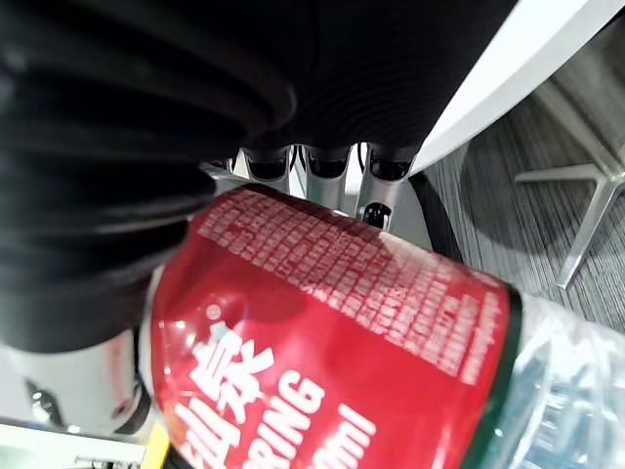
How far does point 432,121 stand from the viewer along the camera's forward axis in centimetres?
7.5

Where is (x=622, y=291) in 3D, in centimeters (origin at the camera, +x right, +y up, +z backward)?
(54.2, -7.6, -49.0)

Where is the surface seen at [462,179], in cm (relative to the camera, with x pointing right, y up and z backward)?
(48.0, 20.5, -89.4)

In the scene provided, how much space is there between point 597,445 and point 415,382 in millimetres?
40

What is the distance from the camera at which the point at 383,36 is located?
0.154ft

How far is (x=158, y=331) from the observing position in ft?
0.239

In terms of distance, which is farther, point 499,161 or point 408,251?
point 499,161

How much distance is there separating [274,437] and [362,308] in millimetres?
34

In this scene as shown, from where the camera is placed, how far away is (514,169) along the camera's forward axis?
2.464ft

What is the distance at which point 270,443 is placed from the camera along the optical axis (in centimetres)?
6.3

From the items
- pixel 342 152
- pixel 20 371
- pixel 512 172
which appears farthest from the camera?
pixel 512 172

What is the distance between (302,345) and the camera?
0.067 meters

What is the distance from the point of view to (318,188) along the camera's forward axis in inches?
5.39

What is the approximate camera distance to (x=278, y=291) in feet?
0.241

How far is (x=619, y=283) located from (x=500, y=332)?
65.8 cm

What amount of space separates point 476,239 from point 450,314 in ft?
2.700

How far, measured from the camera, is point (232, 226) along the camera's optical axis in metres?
0.082

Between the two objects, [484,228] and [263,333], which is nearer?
[263,333]

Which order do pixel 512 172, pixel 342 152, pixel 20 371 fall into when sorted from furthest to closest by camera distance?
pixel 512 172, pixel 342 152, pixel 20 371

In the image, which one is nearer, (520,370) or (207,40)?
(207,40)

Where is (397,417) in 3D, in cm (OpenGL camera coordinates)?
(1.9, -3.5, -6.1)

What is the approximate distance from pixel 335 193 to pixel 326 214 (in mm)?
56

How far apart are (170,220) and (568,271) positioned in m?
0.734
